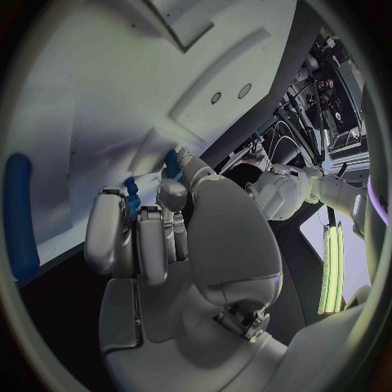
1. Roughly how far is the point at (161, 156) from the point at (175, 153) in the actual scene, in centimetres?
1.6
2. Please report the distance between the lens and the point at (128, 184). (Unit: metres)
0.122
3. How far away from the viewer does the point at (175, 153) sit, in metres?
0.125
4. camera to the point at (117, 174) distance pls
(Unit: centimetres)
9.9
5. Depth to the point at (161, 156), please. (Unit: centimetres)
12.2
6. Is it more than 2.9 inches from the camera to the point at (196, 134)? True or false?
true
